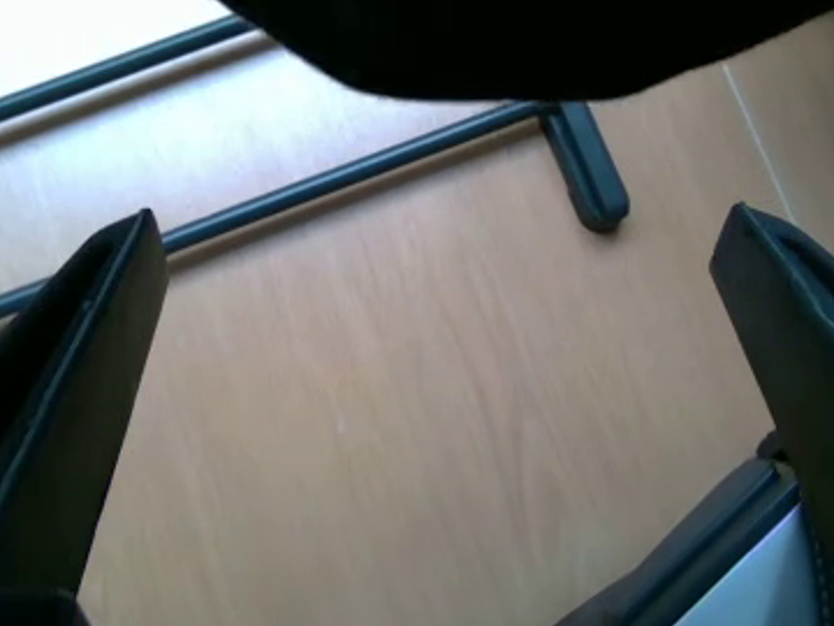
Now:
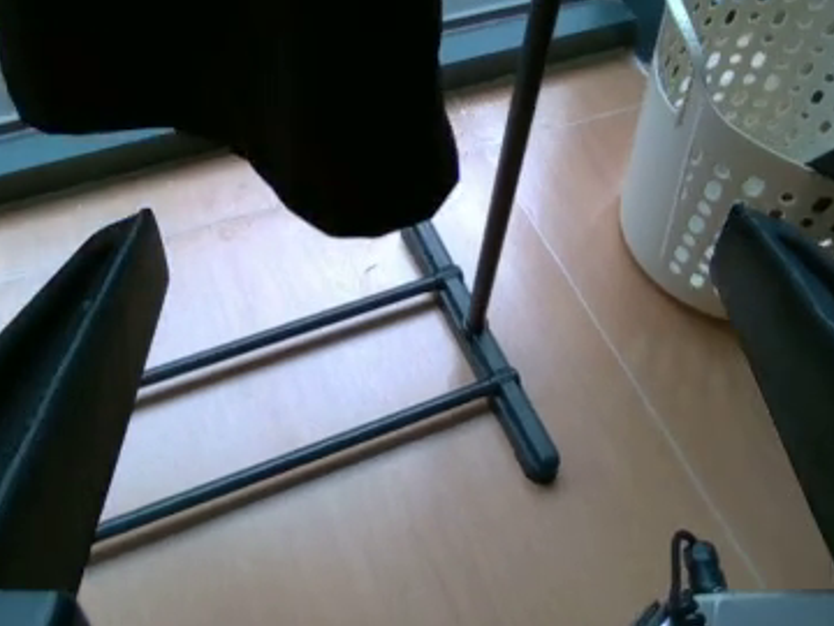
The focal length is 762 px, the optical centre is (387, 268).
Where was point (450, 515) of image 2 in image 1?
[477, 270]
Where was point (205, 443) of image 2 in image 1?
[151, 170]
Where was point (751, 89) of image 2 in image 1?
out of view
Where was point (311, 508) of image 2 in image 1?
[293, 258]
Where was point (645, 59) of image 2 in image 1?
out of view
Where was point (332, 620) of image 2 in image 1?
[319, 395]
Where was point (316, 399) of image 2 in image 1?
[300, 113]
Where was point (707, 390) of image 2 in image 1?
out of view
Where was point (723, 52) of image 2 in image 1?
out of view
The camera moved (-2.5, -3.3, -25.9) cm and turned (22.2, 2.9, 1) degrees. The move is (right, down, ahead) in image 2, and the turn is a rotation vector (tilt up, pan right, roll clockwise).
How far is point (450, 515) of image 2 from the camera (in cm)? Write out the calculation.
In image 1: (477, 270)
Lens distortion: small
Without the rotation = (477, 270) rotated by (-22.2, -2.9, -1) degrees = (446, 579)
Shift in y = 579 - 515 = 64 px
Pixels from centre = 579 - 268 = 311 px
Depth = (focal length * move down - pixels from centre * move ahead) / shift = (762 * (-3.3) - 311 * (-25.9)) / 64 = (-2514.6 - (-8054.9)) / 64 = 5540.3 / 64 = 86.6 cm
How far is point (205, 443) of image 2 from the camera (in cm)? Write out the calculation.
In image 1: (151, 170)
Lens distortion: small
Without the rotation = (151, 170) rotated by (-22.2, -2.9, -1) degrees = (101, 476)
Shift in x = 101 - 205 = -104 px
Pixels from centre = 101 - 387 = -286 px
Depth = (focal length * move right - pixels from centre * move ahead) / shift = (762 * (-2.5) - (-286) * (-25.9)) / (-104) = (-1905 - 7407.4) / (-104) = -9312.4 / (-104) = 89.5 cm
